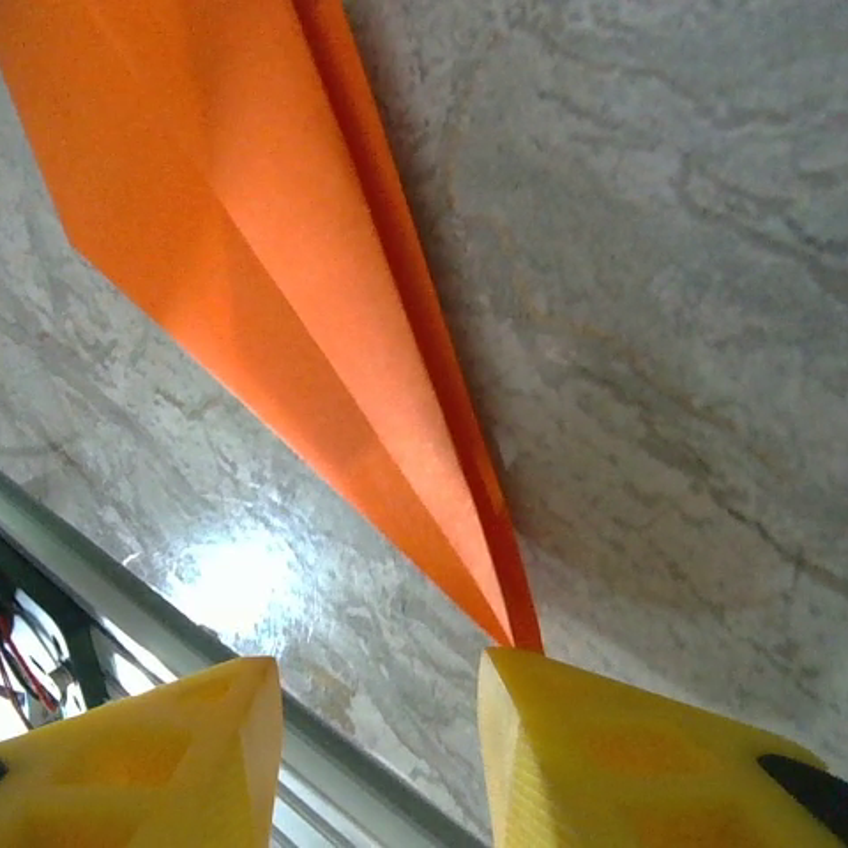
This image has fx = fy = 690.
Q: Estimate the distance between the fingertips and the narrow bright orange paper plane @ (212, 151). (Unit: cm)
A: 8.4 cm
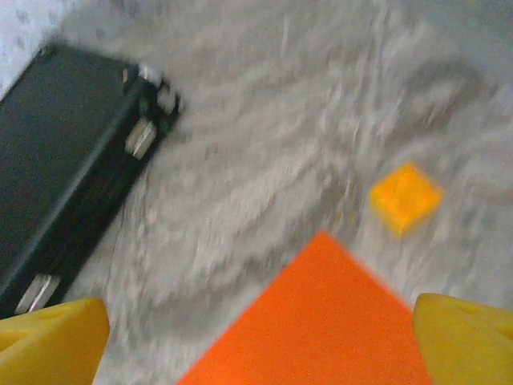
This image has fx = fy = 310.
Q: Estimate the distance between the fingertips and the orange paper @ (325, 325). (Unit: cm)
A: 14.9 cm
